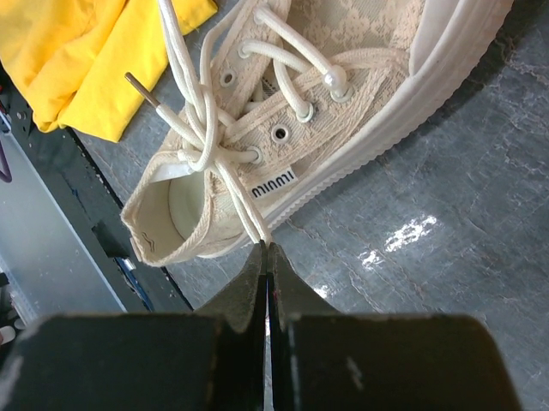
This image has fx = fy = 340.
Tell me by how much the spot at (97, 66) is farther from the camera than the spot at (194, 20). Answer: 5.4 cm
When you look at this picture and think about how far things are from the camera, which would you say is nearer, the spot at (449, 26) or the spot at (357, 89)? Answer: the spot at (449, 26)
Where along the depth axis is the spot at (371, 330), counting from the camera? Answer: 3.4 cm
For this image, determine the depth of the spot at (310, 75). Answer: 13.6 cm
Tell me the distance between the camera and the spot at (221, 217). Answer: 17.6 cm
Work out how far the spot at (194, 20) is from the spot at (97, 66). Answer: 10.8 cm
